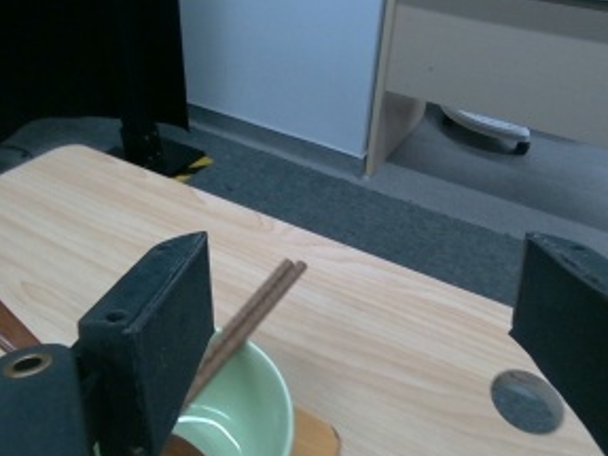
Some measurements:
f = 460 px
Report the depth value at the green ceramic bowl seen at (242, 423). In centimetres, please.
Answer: 27.0
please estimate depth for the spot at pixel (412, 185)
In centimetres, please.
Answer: 159.8
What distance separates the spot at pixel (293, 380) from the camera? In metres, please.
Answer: 0.321
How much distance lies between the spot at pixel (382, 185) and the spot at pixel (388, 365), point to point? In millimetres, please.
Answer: 1301
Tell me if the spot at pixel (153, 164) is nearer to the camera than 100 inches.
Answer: yes
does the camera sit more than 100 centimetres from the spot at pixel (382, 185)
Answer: yes
